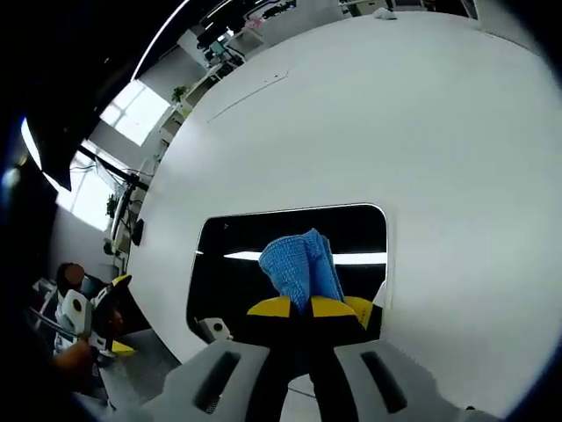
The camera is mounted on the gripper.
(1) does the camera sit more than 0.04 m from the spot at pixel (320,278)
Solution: yes
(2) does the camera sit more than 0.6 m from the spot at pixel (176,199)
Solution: no
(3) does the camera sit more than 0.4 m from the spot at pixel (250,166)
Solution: no
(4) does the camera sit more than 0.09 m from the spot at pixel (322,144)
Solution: yes
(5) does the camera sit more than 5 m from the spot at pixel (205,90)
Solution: no
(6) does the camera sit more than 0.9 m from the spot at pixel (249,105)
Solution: no
